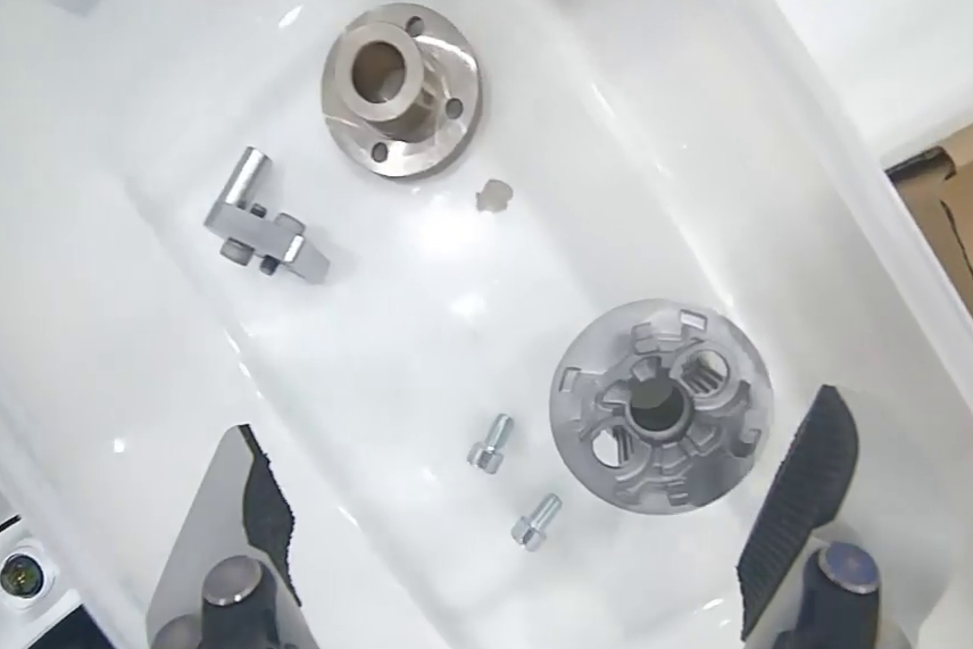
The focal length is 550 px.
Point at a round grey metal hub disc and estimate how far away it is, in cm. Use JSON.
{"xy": [400, 81], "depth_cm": 18.3}
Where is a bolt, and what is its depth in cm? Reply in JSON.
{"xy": [485, 456], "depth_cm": 21.1}
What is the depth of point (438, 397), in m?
0.21
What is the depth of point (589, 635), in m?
0.22
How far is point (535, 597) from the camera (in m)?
0.22
